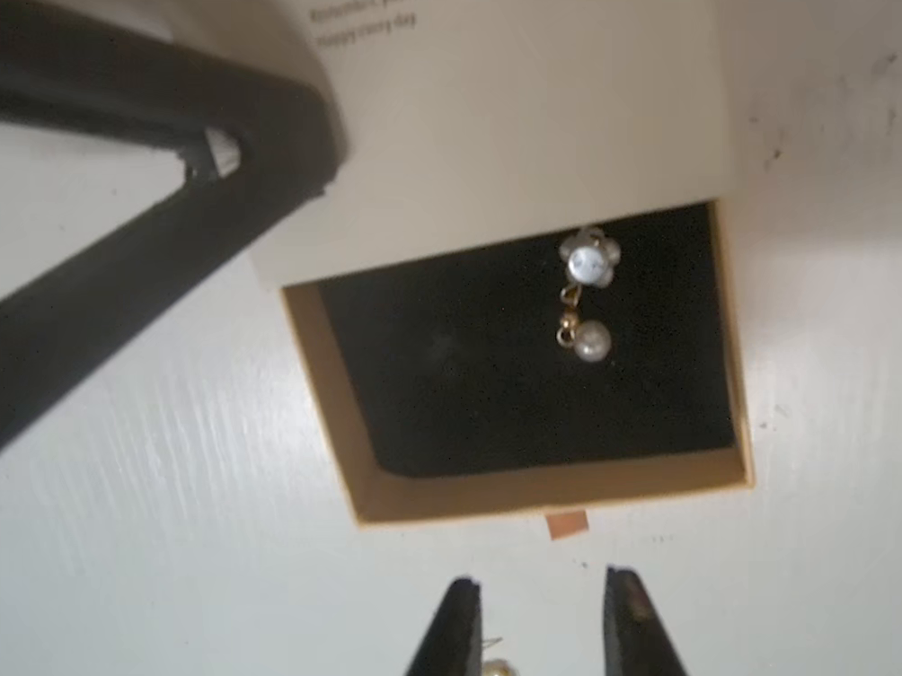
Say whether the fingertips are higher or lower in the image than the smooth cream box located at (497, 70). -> lower
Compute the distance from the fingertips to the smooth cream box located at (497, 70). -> 8.3 cm
